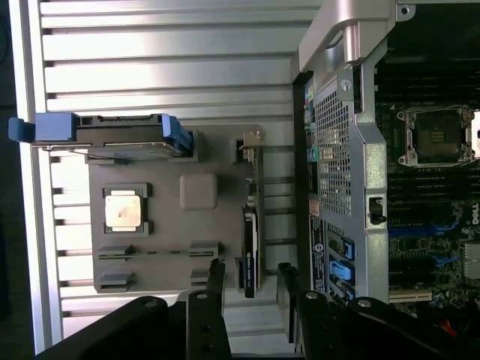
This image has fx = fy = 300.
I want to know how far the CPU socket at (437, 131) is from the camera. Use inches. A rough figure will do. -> 14 in
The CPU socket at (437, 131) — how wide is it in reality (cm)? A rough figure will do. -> 8 cm
